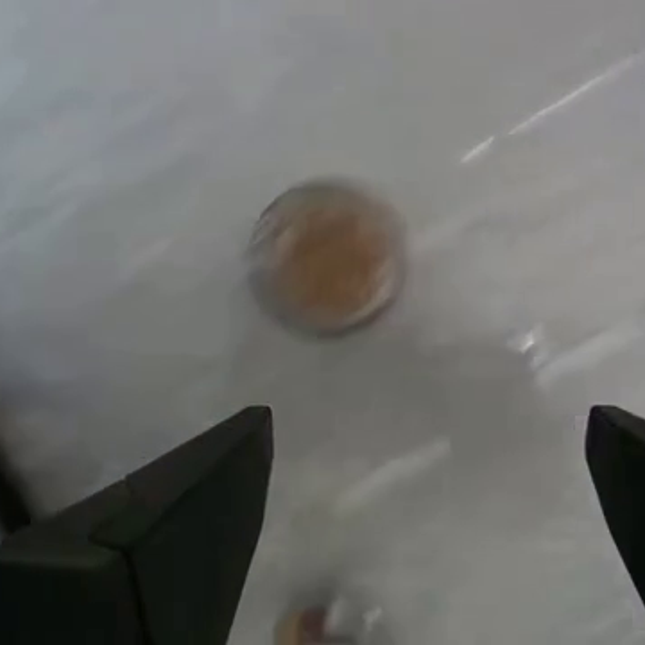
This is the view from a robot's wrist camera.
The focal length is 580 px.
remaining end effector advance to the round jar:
83 mm.
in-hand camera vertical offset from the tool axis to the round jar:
Up 13 mm.
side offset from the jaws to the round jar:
Left 26 mm.
